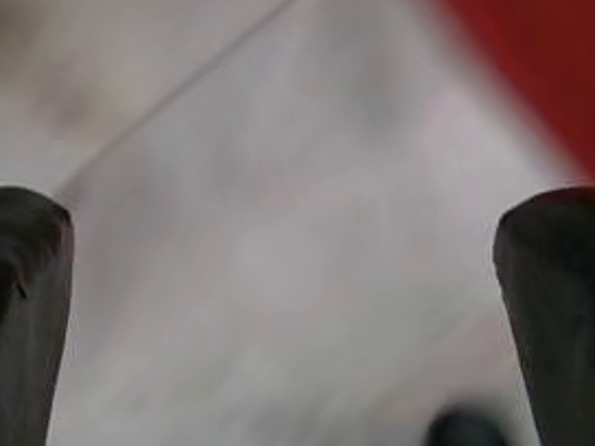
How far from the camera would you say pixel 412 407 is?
2.121 feet

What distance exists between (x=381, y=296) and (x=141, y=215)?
0.615ft

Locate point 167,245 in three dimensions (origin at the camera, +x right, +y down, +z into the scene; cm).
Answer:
(-9.8, 1.8, 66.2)

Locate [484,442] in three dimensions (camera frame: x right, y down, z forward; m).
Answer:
(0.127, 0.151, 0.630)

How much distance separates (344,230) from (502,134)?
131 millimetres

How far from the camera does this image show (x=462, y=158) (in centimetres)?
64.4

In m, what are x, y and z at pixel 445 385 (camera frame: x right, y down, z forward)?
(0.103, 0.115, 0.645)

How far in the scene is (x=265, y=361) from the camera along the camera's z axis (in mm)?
655

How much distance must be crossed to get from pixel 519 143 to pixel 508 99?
0.03 meters

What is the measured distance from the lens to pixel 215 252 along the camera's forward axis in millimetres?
658

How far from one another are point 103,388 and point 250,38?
0.937ft

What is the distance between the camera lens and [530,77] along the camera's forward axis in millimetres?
607

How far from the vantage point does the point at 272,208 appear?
25.77 inches

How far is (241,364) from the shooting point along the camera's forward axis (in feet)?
2.15

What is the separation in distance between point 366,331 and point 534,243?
563 mm

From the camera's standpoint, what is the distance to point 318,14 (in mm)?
654

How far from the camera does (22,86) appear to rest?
2.266 ft

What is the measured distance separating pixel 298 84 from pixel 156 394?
0.25 m
